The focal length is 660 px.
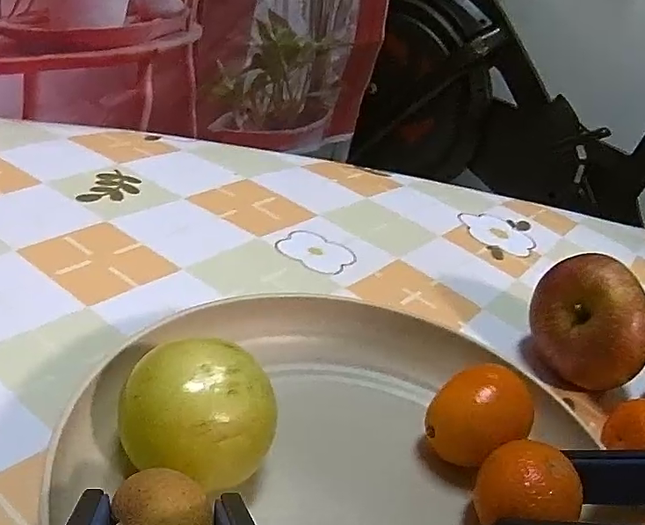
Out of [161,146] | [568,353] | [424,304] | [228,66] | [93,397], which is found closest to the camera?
[93,397]

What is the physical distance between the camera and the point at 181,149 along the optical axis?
429mm

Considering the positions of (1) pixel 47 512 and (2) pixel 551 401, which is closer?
(1) pixel 47 512

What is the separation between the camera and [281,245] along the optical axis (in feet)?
1.127

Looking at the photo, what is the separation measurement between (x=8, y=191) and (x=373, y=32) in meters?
1.096

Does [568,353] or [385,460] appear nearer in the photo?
[385,460]

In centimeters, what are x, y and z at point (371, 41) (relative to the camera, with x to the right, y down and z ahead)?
(11.7, -45.2, 130.4)

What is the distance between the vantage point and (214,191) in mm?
382

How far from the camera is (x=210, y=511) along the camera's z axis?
13.6 centimetres

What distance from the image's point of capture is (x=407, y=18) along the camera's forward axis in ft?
4.448

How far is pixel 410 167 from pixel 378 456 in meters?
1.302

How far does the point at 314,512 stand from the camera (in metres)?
0.195

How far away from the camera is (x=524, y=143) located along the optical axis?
4.331ft

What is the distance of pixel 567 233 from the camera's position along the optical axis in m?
0.483

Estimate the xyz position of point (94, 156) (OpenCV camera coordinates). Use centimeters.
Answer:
(-13.9, -6.8, 38.9)

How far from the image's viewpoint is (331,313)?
257 mm

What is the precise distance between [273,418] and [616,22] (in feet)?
4.908

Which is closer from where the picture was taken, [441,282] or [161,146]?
[441,282]

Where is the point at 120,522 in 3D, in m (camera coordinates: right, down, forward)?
(-0.042, 0.056, 0.129)

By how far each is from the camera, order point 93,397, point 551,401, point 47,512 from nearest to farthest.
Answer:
point 47,512, point 93,397, point 551,401

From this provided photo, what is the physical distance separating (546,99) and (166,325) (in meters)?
1.225

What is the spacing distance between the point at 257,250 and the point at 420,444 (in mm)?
142

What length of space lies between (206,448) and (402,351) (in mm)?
112
